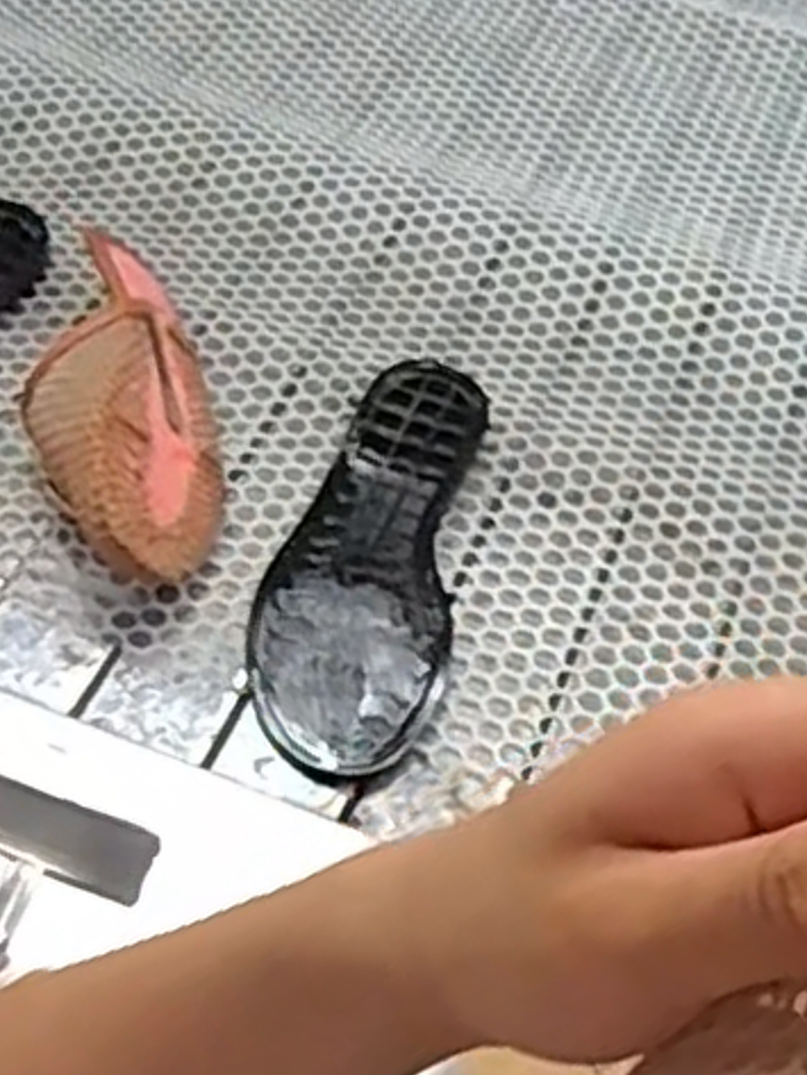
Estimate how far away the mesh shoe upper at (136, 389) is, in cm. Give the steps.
Opposite edges: (85, 235), (203, 565)
True span ≈ 17.9 cm
Apparent span = √((203 − 85)² + (565 − 235)²) = 350 px
Focal length ≈ 1430 px
Distance from the camera = focal length × true span ÷ apparent span = 1430 × 17.9 ÷ 350 = 73.1 cm
